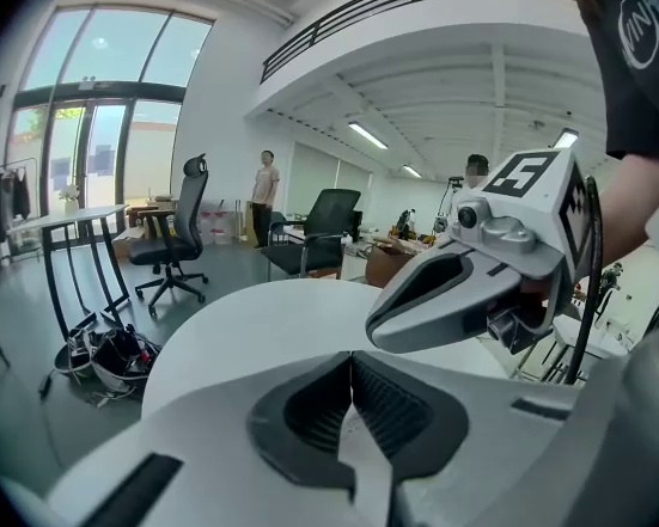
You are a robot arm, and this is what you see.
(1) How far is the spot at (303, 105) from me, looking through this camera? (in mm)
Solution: It's 2798 mm away.
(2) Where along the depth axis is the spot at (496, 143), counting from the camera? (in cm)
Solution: The spot at (496, 143) sits about 193.4 cm away.
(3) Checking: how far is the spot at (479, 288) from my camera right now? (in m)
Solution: It's 0.088 m away.
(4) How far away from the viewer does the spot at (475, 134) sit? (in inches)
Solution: 86.0 in.
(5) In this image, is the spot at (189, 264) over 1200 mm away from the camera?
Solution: Yes
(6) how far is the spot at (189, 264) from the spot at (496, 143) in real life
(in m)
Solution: Around 4.928 m.
